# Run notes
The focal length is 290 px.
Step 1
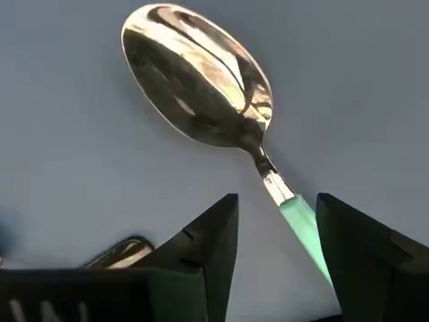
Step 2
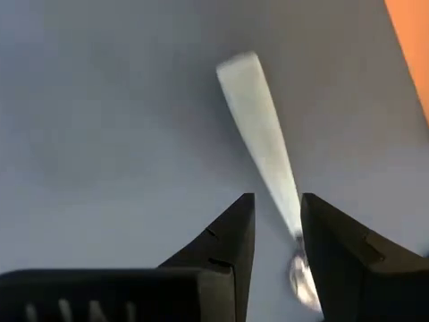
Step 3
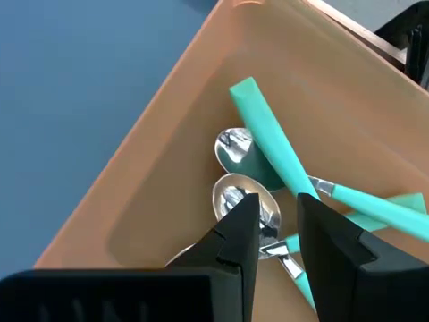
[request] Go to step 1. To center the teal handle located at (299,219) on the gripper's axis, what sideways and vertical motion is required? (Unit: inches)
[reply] 0.4 inches right; 0.7 inches down.
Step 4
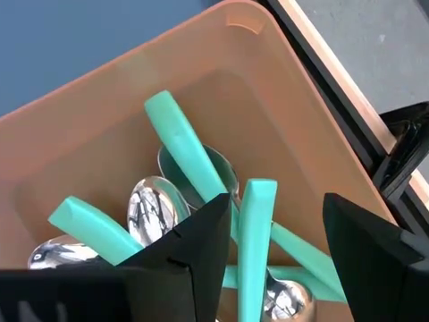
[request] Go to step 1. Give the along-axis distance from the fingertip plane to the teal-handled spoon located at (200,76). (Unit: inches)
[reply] 0.5 inches.
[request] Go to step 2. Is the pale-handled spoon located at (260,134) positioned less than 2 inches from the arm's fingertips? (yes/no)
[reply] Yes.
